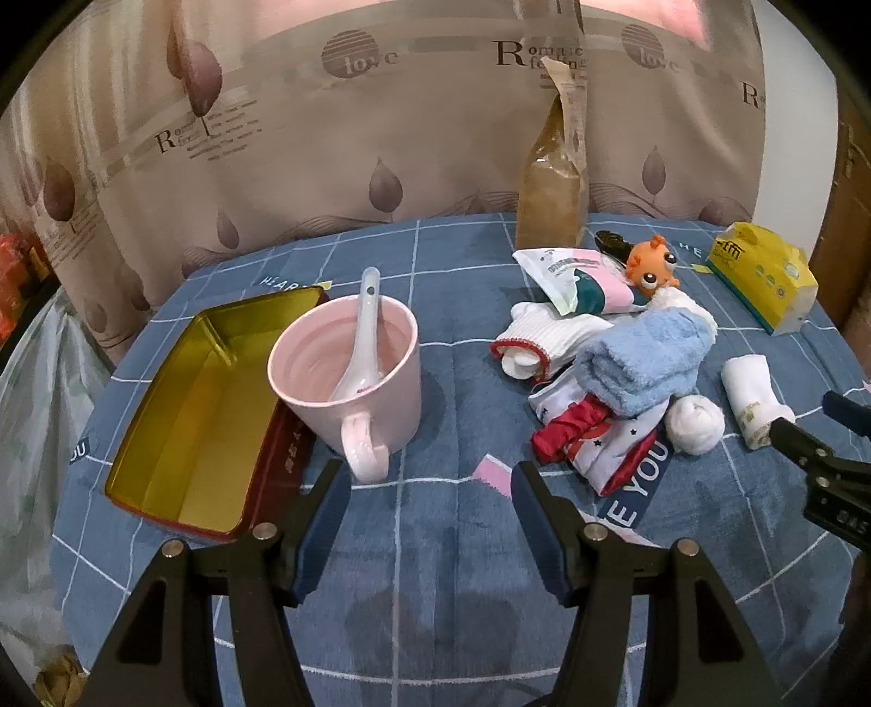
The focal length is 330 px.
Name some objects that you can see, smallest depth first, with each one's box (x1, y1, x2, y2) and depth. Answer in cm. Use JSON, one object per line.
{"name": "white rolled sock", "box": [665, 395, 725, 456], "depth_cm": 16.9}
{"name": "blue towel", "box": [573, 307, 714, 417], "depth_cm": 17.1}
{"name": "red and white cloth", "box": [529, 370, 668, 495], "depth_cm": 17.4}
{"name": "white rolled sock", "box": [492, 302, 612, 380], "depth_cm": 21.8}
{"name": "pink mug", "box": [267, 295, 421, 483], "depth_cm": 22.3}
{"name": "white spoon", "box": [330, 267, 381, 401], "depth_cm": 22.9}
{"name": "white rolled sock", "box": [647, 286, 717, 339], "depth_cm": 23.6}
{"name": "orange toy", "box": [625, 234, 679, 299], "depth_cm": 24.8}
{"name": "gold box", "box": [105, 286, 327, 538], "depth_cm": 24.8}
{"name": "brown paper bag", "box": [515, 57, 588, 249], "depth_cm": 30.1}

